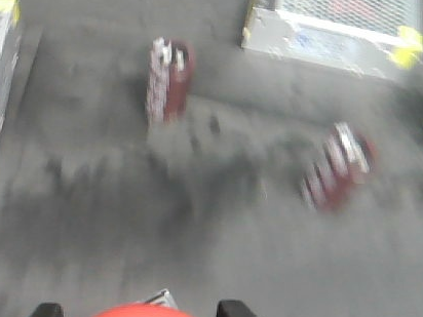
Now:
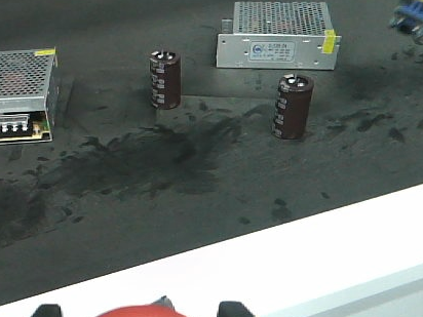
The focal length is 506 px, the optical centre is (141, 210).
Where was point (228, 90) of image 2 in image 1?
[251, 97]
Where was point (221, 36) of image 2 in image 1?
[257, 9]
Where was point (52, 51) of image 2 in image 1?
[10, 2]
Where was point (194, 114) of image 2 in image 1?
[199, 136]
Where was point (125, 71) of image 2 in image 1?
[116, 32]
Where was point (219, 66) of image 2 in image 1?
[245, 46]
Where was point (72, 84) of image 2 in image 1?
[39, 45]
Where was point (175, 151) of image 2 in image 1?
[164, 204]
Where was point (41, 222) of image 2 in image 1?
out of view
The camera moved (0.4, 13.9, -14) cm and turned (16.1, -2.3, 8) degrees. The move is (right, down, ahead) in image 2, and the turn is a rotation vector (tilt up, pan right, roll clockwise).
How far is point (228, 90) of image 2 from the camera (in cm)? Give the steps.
Match in image 1: (251, 97)
Lens distortion: small
With the camera's turn undone = (251, 97) rotated by (-16.1, 2.3, -8) degrees = (263, 225)
Disparity in y = 225 - 90 = 135 px
Pixels from centre = 225 - 210 = 15 px
Depth = (focal length * move down - pixels from centre * move ahead) / disparity = (506 * 13.9 - 15 * (-14)) / 135 = (7033.4 - (-210)) / 135 = 7243.4 / 135 = 53.7 cm
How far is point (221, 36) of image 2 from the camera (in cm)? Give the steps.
Match in image 1: (257, 9)
Lens distortion: small
With the camera's turn undone = (257, 9) rotated by (-16.1, 2.3, -8) degrees = (252, 145)
Disparity in y = 145 - 36 = 109 px
Pixels from centre = 145 - 210 = -65 px
Depth = (focal length * move down - pixels from centre * move ahead) / disparity = (506 * 13.9 - (-65) * (-14)) / 109 = (7033.4 - 910) / 109 = 6123.4 / 109 = 56.2 cm
